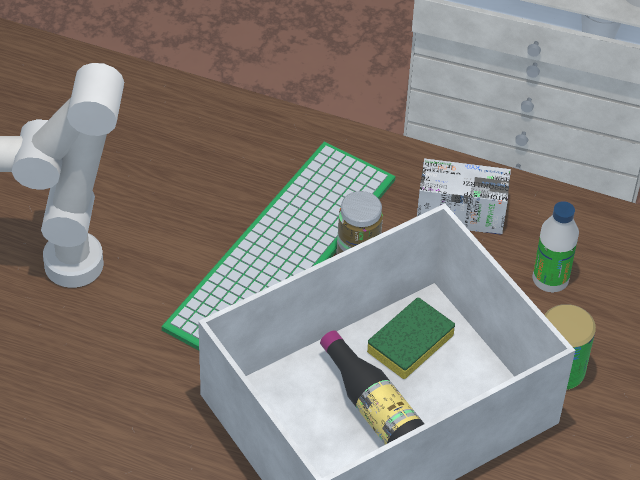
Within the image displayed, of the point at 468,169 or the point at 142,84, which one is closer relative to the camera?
the point at 468,169

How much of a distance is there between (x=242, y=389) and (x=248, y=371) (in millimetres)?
189

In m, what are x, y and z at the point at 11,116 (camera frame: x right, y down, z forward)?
(-0.485, -0.194, 2.945)

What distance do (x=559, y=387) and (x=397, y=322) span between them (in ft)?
0.88

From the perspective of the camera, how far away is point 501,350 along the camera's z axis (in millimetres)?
2649

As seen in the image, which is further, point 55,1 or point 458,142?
point 55,1

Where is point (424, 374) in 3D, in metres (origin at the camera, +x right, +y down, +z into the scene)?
(0.148, 0.190, 2.645)

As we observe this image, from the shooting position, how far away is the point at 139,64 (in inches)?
119.19

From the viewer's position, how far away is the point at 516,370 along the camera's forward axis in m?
2.63

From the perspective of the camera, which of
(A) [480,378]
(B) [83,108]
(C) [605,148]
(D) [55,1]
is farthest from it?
(D) [55,1]

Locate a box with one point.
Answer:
(466, 193)

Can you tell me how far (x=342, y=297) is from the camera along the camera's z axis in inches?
103.71

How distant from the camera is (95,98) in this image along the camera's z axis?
2437 millimetres

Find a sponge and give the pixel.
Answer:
[411, 338]

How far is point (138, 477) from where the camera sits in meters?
2.52

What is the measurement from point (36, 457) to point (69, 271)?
299mm

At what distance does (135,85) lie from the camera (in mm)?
2997

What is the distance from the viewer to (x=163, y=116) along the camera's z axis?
295.5 centimetres

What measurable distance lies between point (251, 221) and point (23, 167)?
41.3cm
